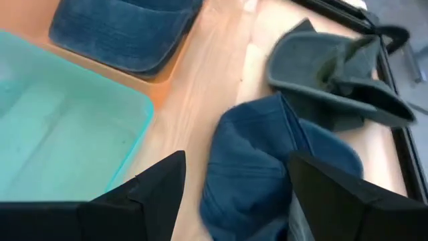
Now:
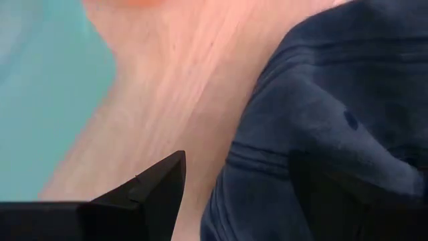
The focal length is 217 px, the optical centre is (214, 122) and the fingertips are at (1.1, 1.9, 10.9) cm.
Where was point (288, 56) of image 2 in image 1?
[223, 126]
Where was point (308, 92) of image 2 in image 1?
[234, 138]
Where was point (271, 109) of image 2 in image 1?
[223, 147]
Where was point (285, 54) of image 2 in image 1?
[221, 125]
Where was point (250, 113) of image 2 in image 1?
[214, 150]
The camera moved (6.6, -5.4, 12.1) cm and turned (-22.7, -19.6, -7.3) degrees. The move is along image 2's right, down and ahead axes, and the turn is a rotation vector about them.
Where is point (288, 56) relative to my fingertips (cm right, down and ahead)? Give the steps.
In image 1: (223, 126)
Lens distortion: small, but there's too little parallax to triangulate reliably
Estimated depth ≈ 11.9 cm
Right of the camera = (x − centre x) × depth ÷ focal length = (288 − 214) × 11.9 ÷ 217 = 4.1 cm
Down from the camera = (y − centre y) × depth ÷ focal length = (56 − 122) × 11.9 ÷ 217 = -3.6 cm
From the fingertips = (right, down, depth) − fingertips = (4.1, -3.6, 11.9) − (1.1, 1.9, 10.9) = (3.0, -5.5, 1.0) cm
If I closed now, would that point be between the fingertips? no
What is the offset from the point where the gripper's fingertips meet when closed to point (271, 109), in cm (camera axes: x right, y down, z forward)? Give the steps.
In image 1: (223, 147)
Lens distortion: small
Corrected for the turn = (223, 147) rotated by (22.7, 19.6, 7.3) degrees = (306, 63)
Disparity in y = 63 − 109 = -46 px
Pixels from centre = 63 − 122 = -59 px
Depth = (focal length × move down − pixels from centre × move ahead) ÷ disparity = (217 × (-5.4) − (-59) × 12.1) ÷ (-46) = (-1171.8 − (-713.9)) ÷ (-46) = -457.9 ÷ (-46) = 10.0 cm
Right of the camera = (x − centre x) × depth ÷ focal length = (271 − 214) × 10.0 ÷ 217 = 2.6 cm
Down from the camera = (y − centre y) × depth ÷ focal length = (109 − 122) × 10.0 ÷ 217 = -0.6 cm
From the fingertips = (right, down, depth) − fingertips = (2.6, -0.6, 10.0) − (1.1, 1.9, 10.9) = (1.5, -2.5, -0.9) cm
If I closed now, would that point be between the fingertips? no
